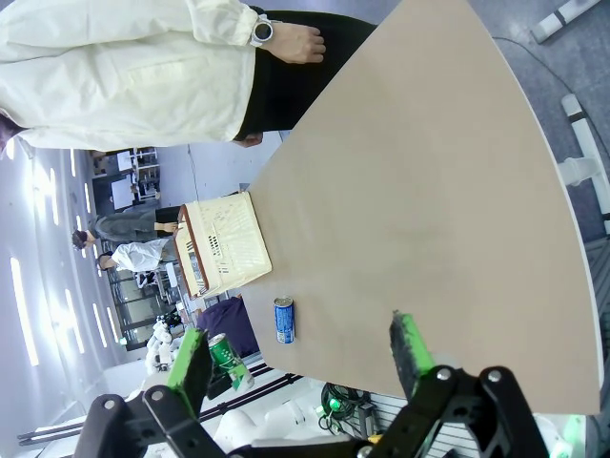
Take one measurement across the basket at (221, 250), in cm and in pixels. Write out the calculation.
Actual size: about 26.8 cm
Edges: (205, 200), (233, 288)
Size in pixels = sqrt((233 - 205)^2 + (288 - 200)^2) = 92 px
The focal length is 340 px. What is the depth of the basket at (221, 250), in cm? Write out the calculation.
Distance from the camera = focal length * actual size / size in pixels = 340 * 26.8 / 92 = 99.0 cm
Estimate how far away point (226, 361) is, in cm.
66.1
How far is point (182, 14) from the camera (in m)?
0.514
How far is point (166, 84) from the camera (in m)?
0.602
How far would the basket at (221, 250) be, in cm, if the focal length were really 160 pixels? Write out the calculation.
Distance from the camera = focal length * actual size / size in pixels = 160 * 26.8 / 92 = 46.6 cm
